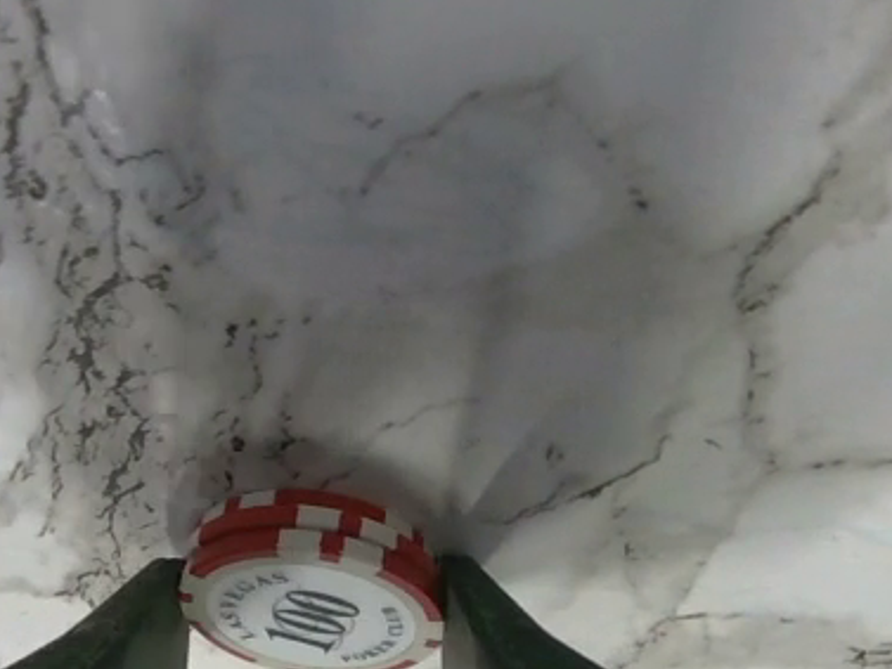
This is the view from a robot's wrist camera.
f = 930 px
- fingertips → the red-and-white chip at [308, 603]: 0.5 inches
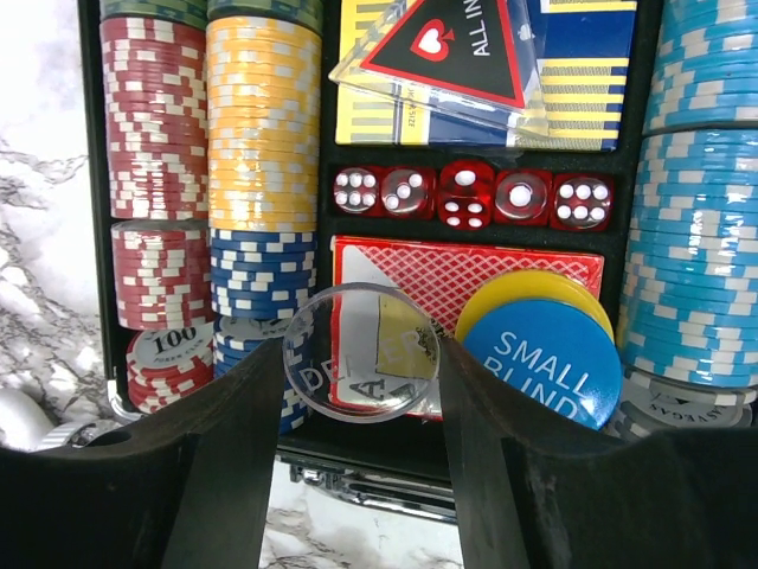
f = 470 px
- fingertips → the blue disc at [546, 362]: 2.3 inches
